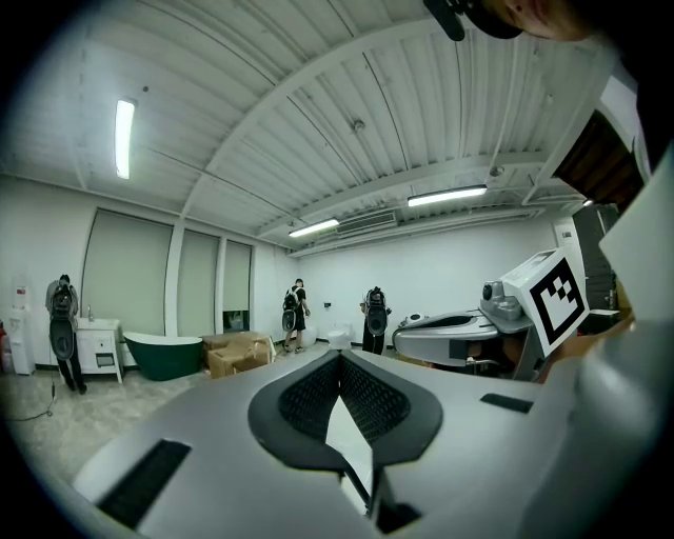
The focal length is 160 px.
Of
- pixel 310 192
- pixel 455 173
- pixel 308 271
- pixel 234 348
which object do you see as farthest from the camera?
pixel 308 271

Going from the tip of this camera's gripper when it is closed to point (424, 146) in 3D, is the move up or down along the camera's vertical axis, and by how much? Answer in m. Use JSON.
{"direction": "up", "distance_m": 1.531}

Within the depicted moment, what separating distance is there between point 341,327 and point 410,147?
368.2 cm

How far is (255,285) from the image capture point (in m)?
3.632

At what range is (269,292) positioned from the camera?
155.63 inches

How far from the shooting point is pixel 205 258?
9.081ft

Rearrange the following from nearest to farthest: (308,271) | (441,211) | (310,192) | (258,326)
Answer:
(310,192)
(441,211)
(258,326)
(308,271)

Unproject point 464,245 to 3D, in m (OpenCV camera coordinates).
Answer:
(2.744, -0.487, 2.866)

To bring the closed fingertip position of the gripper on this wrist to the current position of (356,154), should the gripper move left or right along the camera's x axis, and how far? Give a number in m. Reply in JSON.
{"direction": "right", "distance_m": 0.234}

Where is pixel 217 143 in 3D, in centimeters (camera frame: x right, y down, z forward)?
(-136.6, -143.0, 127.9)

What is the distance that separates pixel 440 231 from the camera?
302.3 centimetres

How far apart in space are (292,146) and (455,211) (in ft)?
11.374

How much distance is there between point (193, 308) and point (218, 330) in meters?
0.667

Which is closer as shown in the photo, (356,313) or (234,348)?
(234,348)

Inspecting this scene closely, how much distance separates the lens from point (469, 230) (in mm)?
2843

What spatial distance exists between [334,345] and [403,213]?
3.242 meters

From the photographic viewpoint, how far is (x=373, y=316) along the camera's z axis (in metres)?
2.380

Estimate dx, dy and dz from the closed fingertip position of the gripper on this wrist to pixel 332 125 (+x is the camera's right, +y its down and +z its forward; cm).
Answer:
(-5.7, -153.8, 121.6)

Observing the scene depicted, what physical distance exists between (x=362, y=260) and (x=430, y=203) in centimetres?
197.7

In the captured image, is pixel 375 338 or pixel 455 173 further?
pixel 375 338

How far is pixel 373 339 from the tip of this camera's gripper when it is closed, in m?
2.864

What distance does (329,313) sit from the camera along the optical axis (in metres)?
4.100

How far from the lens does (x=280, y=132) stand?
1.337m

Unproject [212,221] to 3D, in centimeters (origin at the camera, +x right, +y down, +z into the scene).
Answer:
(-251.9, -94.8, 266.7)

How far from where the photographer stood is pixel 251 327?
343.4cm

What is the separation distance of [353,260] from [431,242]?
1.892 m

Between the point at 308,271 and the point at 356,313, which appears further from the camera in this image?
the point at 308,271
